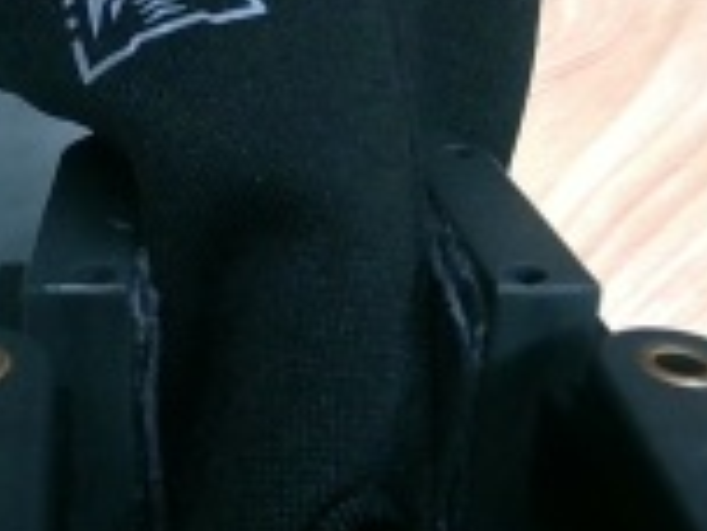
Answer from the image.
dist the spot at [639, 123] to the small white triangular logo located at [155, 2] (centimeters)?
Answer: ~26.4 centimeters.
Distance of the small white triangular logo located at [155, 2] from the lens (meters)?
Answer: ~0.090 meters.
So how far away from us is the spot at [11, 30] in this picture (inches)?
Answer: ~3.6 inches.
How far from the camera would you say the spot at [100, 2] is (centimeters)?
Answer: ~9.1 centimeters.
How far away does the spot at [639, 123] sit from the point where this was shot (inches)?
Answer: ~13.0 inches.
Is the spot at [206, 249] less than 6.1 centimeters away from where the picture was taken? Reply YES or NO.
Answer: NO.
